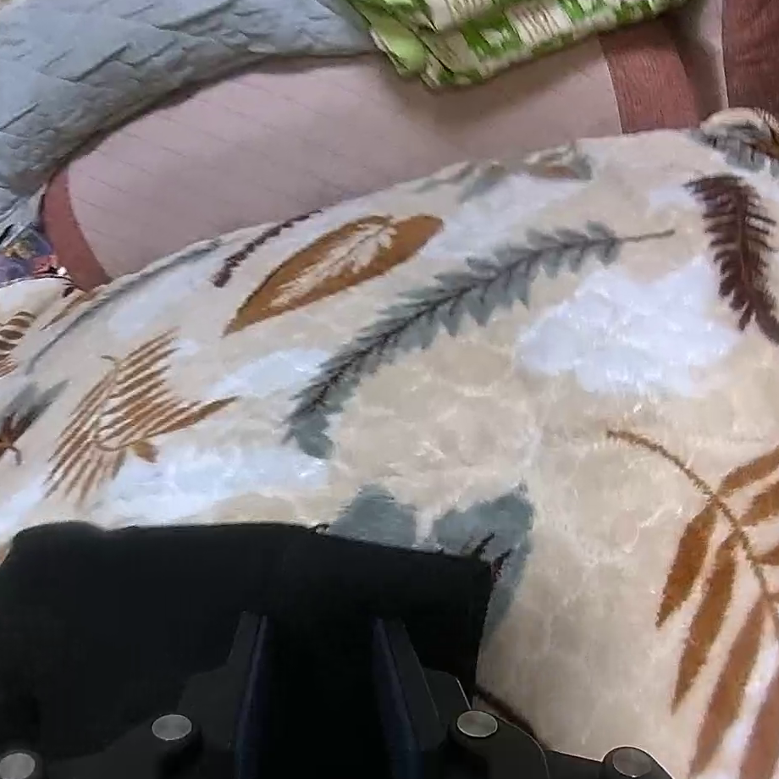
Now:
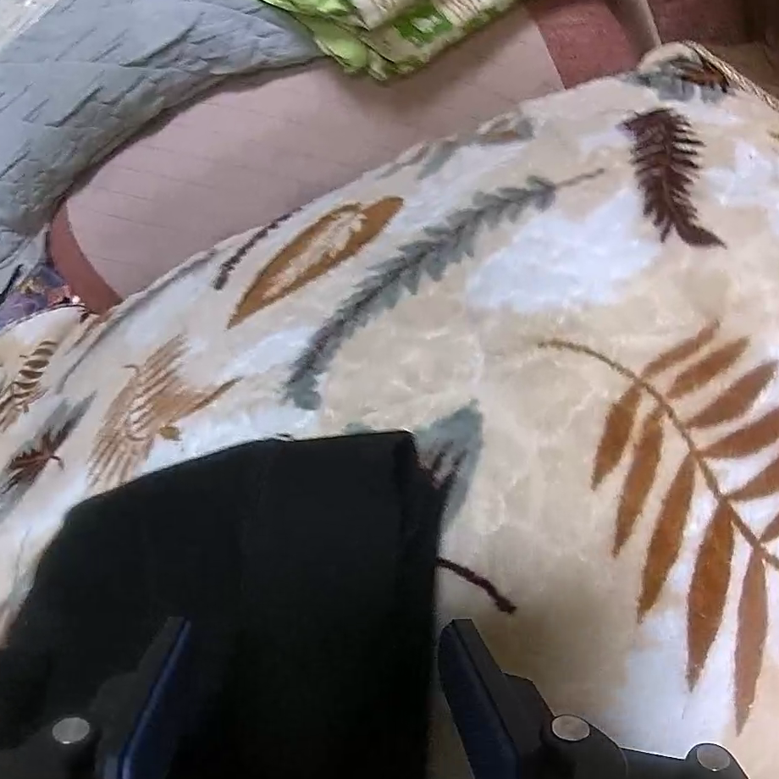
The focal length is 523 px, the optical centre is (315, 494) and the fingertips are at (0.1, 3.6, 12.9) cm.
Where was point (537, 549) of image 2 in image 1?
[585, 689]
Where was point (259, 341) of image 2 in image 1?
[261, 357]
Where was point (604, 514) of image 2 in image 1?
[666, 658]
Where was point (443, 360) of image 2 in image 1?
[487, 427]
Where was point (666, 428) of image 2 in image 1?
[739, 563]
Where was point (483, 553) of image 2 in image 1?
[521, 686]
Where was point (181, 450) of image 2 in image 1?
[156, 475]
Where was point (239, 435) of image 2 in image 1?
[229, 473]
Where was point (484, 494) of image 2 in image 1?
[529, 613]
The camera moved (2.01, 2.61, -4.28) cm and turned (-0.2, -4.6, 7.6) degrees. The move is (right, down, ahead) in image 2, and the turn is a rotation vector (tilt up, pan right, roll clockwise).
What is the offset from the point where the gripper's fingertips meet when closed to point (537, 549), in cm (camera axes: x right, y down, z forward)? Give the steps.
Match in image 1: (585, 689)
Lens distortion: too large to triangulate
Depth ≈ 16.3 cm
Right of the camera ≈ 7.4 cm
Down from the camera ≈ 1.8 cm
From the fingertips = (right, down, depth) − fingertips = (7.4, 1.8, 16.3) − (0.1, 3.6, 12.9) = (7.3, -1.8, 3.4) cm
Would closing now pinch that exact spot? no
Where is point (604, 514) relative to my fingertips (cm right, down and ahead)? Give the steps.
Match in image 1: (666, 658)
Lens distortion: too large to triangulate
Depth ≈ 15.4 cm
Right of the camera ≈ 9.6 cm
Down from the camera ≈ 0.7 cm
From the fingertips = (right, down, depth) − fingertips = (9.6, 0.7, 15.4) − (0.1, 3.6, 12.9) = (9.5, -2.9, 2.5) cm
Would closing now pinch that exact spot? no
